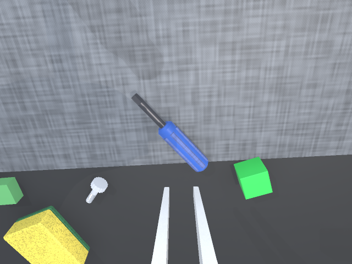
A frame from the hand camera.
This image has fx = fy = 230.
Prompt: Seen from the camera, which is farther off, the bolt located at <97, 188> or the point at <124, 233>?
Response: The point at <124, 233>

Prompt: Seen from the camera, which is farther off, the screwdriver located at <175, 138> or the point at <100, 162>?
Response: The point at <100, 162>

Prompt: Seen from the camera, which is farther off, the point at <263, 254> or the sponge located at <46, 239>?
Response: The point at <263, 254>

Prompt: Seen from the camera, which is farther off, the cube located at <253, 177> or the point at <138, 12>?
Response: The cube located at <253, 177>

Prompt: Along the viewing direction, how far away is the block located at <9, 191>? (in cm) Roughly is fine. Say it as you would aloud.
Response: Twenty-eight centimetres

Prompt: what depth is the point at <87, 120> at
(in cm) Roughly is fine. Say it as you would aloud.
Response: Twenty-six centimetres

Prompt: In this picture, how far from the camera is the point at <202, 141>? (in cm) Roughly is fine. Say it as you would aloud.
Response: Twenty-seven centimetres

